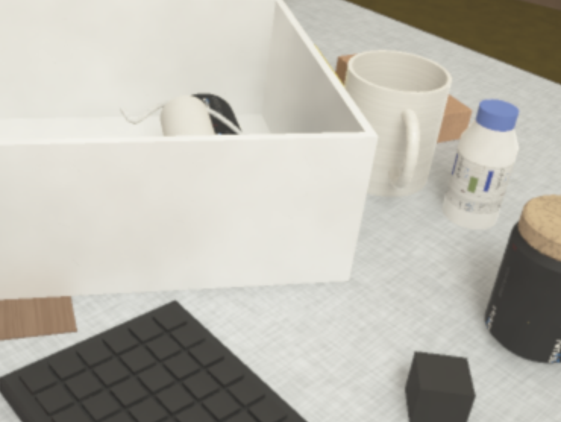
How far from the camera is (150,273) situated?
579 mm

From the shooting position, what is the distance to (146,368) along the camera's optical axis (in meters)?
0.507

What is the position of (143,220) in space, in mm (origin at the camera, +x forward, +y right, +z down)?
(552, -90, 7)

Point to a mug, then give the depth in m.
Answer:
(399,116), 0.690 m

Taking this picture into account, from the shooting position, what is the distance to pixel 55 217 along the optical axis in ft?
1.752

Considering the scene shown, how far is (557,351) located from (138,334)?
269 millimetres

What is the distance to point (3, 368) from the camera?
51.1cm

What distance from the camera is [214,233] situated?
0.572 m

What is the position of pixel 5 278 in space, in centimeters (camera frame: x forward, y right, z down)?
(55.1, -18.3, 4.5)

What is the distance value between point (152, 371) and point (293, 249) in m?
0.144

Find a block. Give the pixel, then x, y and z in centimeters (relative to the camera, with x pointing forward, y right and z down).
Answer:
[438,392], at (50.2, 9.0, 10.4)

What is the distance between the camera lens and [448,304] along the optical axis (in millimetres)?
621

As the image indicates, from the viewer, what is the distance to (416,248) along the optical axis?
0.674m

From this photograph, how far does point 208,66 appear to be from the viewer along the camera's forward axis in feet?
2.559
